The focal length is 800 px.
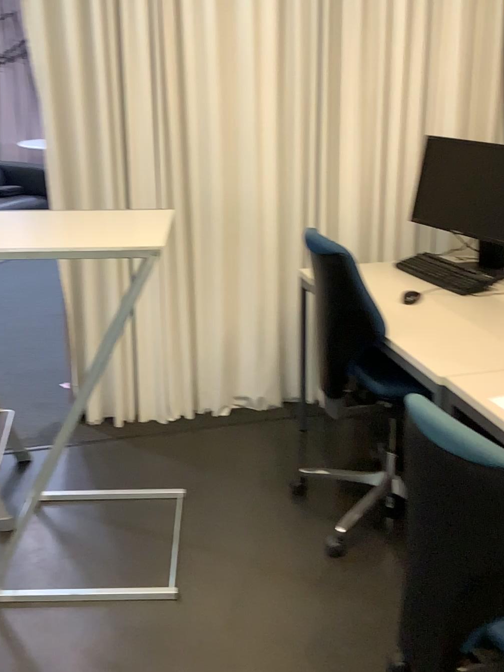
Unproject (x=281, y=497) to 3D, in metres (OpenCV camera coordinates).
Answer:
(0.11, 0.60, 3.04)

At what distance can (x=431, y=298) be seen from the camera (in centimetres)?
285

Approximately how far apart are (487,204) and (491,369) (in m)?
0.96

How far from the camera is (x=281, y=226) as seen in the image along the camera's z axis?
3494 mm

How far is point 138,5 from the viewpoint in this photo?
303 centimetres

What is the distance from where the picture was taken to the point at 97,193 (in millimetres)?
3319

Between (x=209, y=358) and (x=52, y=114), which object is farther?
(x=209, y=358)

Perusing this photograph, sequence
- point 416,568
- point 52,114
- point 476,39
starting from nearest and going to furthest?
1. point 416,568
2. point 52,114
3. point 476,39

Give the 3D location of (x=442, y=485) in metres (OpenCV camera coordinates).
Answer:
(0.37, 0.29, 1.58)

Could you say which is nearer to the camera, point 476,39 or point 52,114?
point 52,114

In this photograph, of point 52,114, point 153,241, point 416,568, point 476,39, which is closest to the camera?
point 416,568

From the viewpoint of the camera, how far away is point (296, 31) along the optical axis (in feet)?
10.6

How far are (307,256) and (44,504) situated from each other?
1274 millimetres

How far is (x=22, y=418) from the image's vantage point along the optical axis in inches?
145

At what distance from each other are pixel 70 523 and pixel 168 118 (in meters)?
1.63

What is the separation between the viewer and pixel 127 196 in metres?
3.33

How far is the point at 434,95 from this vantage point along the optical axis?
3.46 m

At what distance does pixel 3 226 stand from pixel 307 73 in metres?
1.56

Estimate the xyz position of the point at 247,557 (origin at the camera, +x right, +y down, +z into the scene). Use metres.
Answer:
(-0.02, 0.72, 2.68)

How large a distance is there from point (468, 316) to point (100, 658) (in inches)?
60.4

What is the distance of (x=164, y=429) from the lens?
11.8 feet

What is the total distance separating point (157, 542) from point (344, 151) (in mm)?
1797
